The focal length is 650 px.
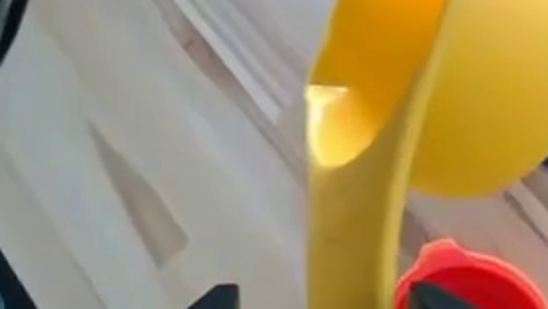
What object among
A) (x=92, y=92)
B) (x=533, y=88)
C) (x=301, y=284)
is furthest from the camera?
(x=92, y=92)

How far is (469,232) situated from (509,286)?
0.062 meters

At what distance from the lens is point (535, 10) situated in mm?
116

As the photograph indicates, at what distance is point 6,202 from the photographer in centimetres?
48.9

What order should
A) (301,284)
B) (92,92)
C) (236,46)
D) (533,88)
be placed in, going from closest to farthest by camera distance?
1. (533,88)
2. (301,284)
3. (236,46)
4. (92,92)

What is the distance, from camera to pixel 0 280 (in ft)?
1.600

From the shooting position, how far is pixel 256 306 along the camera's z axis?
1.338ft

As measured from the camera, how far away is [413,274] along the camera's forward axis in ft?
1.048

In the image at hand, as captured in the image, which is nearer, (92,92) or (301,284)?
(301,284)

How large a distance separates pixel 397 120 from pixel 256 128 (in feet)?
0.994

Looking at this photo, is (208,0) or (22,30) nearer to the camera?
(208,0)

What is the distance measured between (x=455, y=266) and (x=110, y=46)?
28.5 centimetres

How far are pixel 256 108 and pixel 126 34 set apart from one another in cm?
11.4

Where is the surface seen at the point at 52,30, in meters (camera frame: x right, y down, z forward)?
(-0.163, -0.091, 0.482)

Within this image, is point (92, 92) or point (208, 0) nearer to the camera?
point (208, 0)

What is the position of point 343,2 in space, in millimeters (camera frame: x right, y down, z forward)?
(18, -38, 165)

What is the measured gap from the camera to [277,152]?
409 millimetres

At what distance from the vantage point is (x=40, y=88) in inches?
19.02

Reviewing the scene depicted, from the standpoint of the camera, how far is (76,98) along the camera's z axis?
18.53 inches

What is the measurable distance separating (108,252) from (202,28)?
6.62 inches

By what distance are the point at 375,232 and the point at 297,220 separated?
0.953 feet

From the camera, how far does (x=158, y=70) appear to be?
446 mm

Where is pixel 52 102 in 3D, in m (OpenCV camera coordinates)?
(-0.163, -0.038, 0.478)
